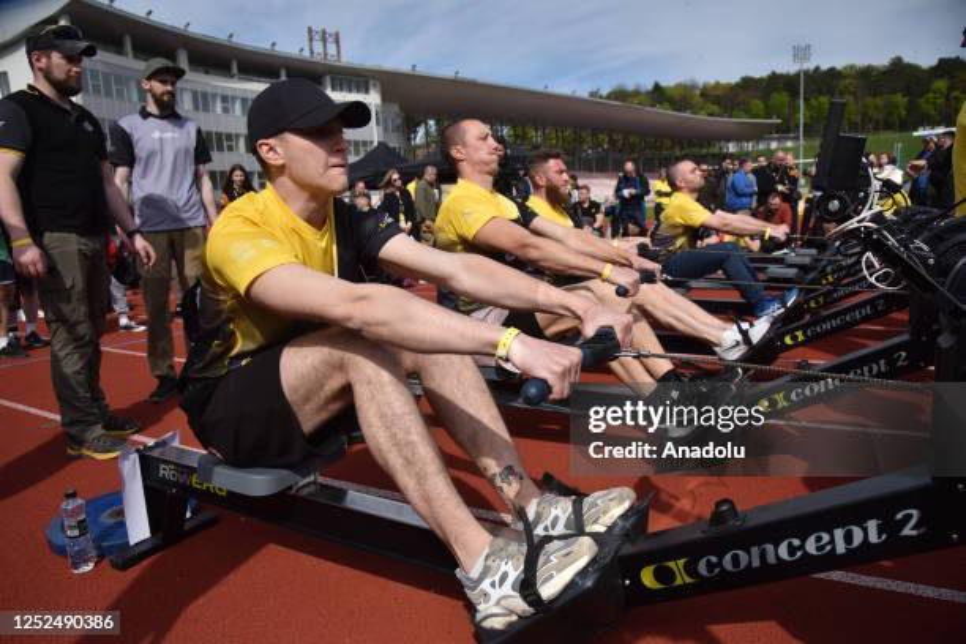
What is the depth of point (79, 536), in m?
2.619
